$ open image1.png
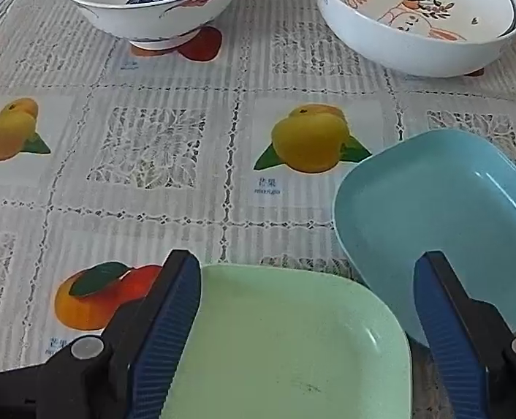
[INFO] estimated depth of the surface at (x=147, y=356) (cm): 8.3
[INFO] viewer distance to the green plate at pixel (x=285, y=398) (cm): 23.0
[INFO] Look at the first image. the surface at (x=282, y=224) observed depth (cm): 29.2
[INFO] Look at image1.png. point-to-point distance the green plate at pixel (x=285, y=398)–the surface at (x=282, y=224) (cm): 11.2
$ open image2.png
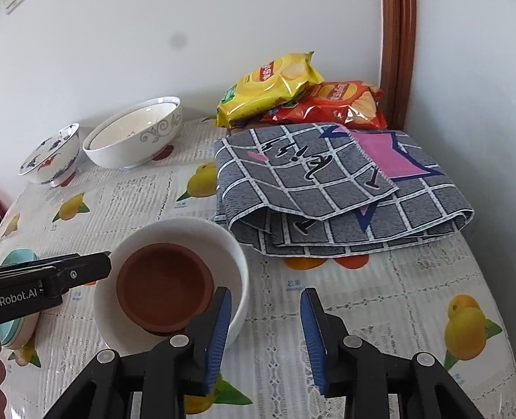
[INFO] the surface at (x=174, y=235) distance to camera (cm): 20.1
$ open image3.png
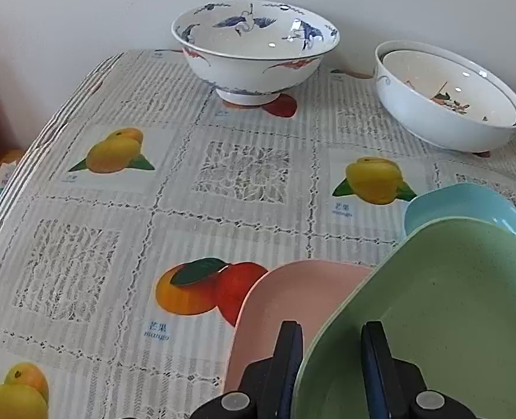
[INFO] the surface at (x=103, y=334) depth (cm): 21.7
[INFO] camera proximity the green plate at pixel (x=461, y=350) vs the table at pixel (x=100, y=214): green plate
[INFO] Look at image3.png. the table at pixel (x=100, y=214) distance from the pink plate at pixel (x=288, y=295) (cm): 16.9
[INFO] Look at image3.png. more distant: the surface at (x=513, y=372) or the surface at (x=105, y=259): surface at (x=105, y=259)
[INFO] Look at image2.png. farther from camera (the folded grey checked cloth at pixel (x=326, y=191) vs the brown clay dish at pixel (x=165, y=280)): folded grey checked cloth
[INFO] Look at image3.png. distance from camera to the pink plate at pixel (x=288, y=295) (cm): 22.5
